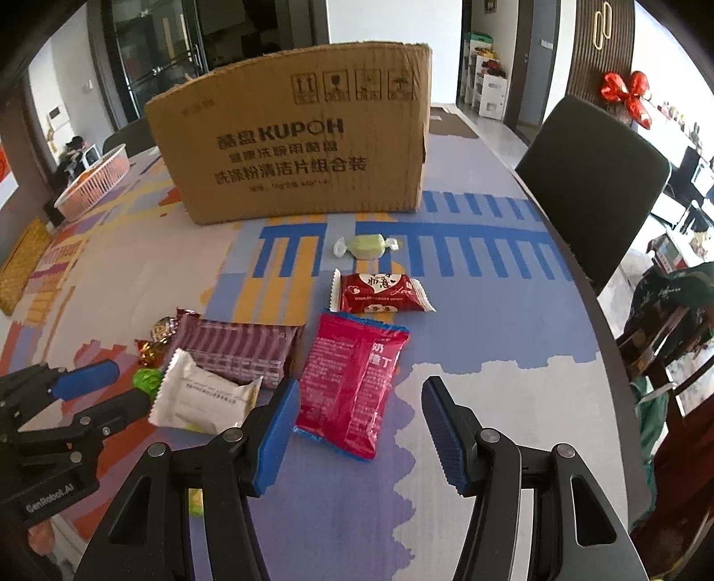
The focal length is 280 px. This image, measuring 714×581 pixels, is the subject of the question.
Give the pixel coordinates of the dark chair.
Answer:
[597, 187]

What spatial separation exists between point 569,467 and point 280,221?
26.5 centimetres

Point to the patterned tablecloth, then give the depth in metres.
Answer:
(514,313), 0.175 metres

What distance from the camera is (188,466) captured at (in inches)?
2.40

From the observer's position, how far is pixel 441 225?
0.747 ft

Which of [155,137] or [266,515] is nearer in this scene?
[266,515]

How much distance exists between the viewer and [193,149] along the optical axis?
0.558ft

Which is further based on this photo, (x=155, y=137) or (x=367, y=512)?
(x=155, y=137)

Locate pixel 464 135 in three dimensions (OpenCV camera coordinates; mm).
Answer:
(168, -279, 360)

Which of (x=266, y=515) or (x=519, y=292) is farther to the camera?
(x=519, y=292)

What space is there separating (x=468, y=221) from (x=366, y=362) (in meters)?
0.168

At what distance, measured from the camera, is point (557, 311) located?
6.81 inches

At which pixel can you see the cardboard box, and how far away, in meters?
[293, 148], 0.181 meters

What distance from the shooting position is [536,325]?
16.8 cm

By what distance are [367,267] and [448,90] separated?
133.9 cm

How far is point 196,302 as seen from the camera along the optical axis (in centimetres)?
19.4

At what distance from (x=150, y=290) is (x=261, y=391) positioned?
0.538 feet

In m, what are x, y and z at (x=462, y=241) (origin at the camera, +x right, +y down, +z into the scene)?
(0.085, -0.056, 0.216)

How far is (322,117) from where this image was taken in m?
0.159

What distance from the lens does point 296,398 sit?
0.366 ft
